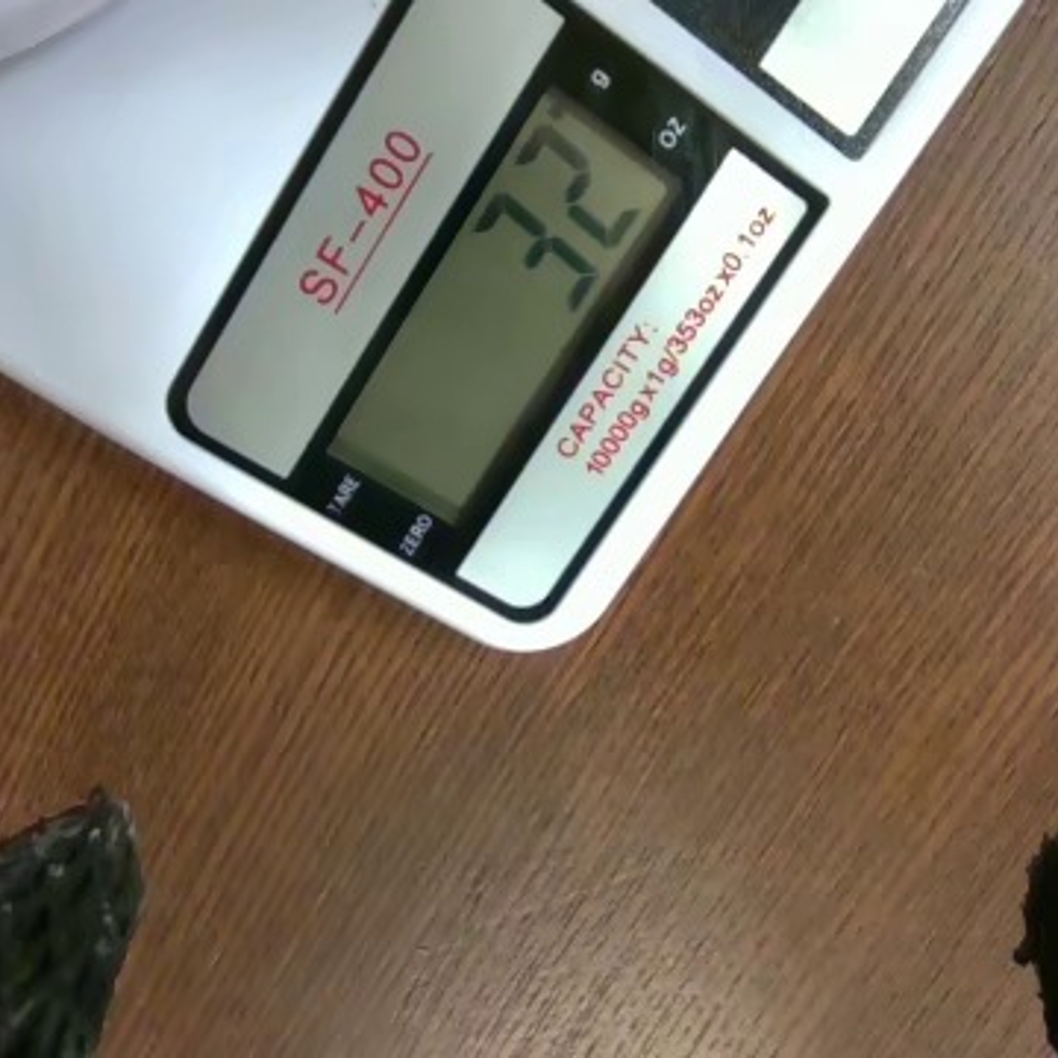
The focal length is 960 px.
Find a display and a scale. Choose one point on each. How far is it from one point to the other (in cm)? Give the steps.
Display: pixel (556, 230), depth ≈ 11.7 cm
Scale: pixel (401, 251), depth ≈ 11.5 cm
Gap in the image plane ≈ 1.9 cm
Depth gap = 11.7 - 11.5 = 0.2 cm
Straight-line distance = √(gap in the image plane² + depth gap²) = √(1.9² + 0.2²) = 1.9 cm
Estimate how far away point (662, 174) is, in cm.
11.7
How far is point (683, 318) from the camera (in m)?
0.122
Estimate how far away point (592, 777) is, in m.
0.153
